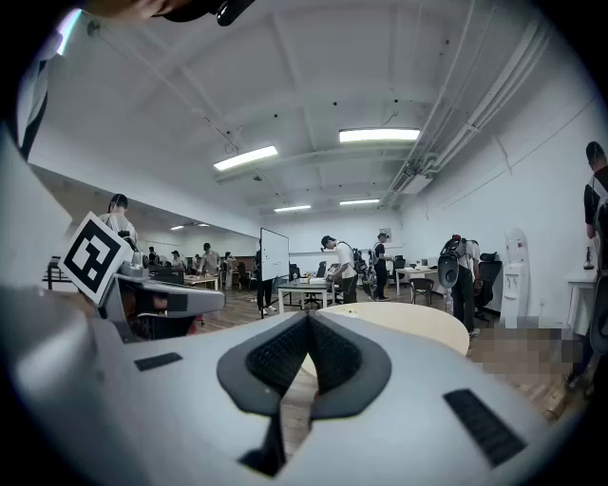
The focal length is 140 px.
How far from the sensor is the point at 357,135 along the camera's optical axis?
1727mm

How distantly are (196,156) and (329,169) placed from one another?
131.47 inches

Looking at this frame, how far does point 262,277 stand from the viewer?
2247 millimetres

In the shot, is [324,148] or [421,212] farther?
[421,212]

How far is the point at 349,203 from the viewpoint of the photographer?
168.99 inches

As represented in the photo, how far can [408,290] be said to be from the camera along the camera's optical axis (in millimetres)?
3700

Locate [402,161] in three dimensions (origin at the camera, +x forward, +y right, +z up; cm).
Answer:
(300.2, 241.2, 201.5)

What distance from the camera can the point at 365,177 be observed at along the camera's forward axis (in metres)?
3.841

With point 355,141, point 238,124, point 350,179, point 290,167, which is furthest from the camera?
point 350,179

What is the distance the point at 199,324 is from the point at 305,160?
400.4cm

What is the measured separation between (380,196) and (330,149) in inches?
101.02

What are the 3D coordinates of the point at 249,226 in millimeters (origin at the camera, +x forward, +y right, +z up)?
(4983, -2112, 522)

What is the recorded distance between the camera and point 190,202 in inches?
110.50

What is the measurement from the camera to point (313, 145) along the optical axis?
109.54 inches

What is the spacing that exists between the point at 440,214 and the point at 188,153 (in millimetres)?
6133

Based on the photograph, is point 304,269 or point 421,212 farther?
point 304,269

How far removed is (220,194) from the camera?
147.25 inches
